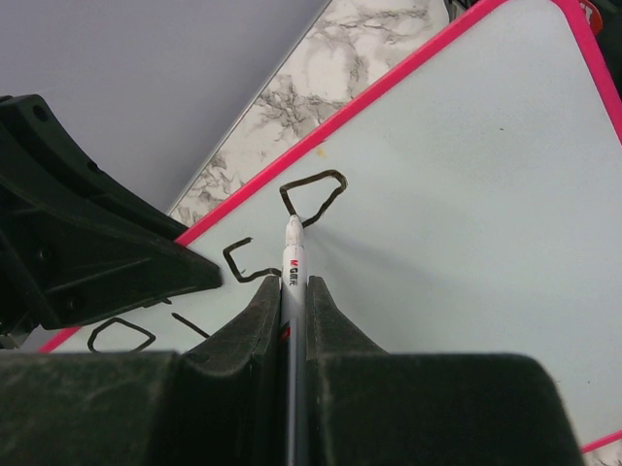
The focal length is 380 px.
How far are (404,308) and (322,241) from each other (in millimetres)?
60

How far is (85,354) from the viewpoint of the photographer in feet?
0.119

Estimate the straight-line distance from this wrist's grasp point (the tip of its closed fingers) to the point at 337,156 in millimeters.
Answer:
63

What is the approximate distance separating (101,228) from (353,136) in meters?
0.119

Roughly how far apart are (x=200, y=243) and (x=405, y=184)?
0.105 metres

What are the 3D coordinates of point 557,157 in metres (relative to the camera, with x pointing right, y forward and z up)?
(0.110, 0.170, 0.035)

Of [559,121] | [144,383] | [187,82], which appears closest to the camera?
[144,383]

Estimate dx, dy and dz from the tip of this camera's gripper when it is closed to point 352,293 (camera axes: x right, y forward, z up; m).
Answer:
(0.027, 0.053, -0.011)

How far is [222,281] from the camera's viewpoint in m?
0.202

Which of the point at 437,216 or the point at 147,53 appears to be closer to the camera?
the point at 437,216

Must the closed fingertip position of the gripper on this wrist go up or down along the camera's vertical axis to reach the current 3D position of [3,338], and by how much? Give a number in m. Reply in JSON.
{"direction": "down", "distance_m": 0.025}

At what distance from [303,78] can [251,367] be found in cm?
53.5

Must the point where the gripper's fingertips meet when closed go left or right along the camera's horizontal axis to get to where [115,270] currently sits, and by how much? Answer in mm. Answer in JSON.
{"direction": "left", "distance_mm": 88}

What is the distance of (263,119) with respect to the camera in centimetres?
55.6

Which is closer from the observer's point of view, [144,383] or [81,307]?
[144,383]

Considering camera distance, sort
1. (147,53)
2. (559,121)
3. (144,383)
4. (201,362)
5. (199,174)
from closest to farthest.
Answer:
(144,383)
(201,362)
(559,121)
(147,53)
(199,174)

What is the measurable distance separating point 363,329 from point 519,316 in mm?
86

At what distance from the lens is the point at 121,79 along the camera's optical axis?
0.495 metres

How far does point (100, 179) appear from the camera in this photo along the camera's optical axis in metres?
0.185

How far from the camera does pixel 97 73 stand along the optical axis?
0.475 meters

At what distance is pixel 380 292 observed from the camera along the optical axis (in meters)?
0.202

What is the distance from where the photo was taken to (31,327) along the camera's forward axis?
178 mm

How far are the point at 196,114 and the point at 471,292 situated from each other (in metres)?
0.510

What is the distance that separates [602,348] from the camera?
8.59 inches

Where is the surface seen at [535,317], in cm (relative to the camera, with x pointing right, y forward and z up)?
(12.2, 20.8, -4.6)

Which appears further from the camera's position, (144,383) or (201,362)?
(201,362)

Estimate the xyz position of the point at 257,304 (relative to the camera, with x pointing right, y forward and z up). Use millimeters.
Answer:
(-16, 112, -20)
